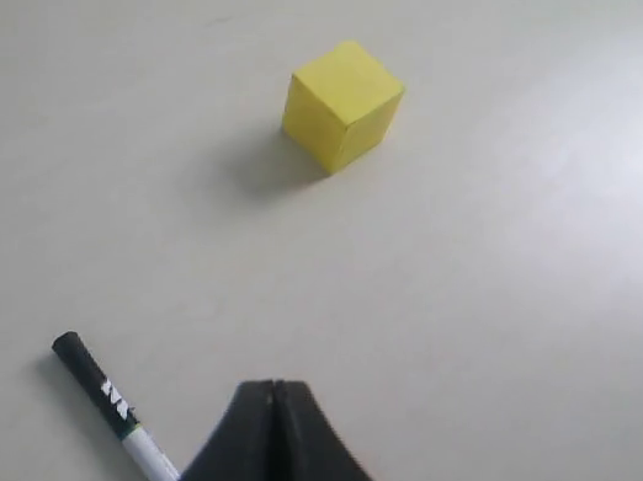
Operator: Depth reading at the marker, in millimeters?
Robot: 370 mm
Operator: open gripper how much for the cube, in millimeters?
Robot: 86 mm
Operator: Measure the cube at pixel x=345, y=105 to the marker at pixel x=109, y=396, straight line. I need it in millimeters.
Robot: 258 mm
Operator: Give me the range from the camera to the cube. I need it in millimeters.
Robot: 440 mm
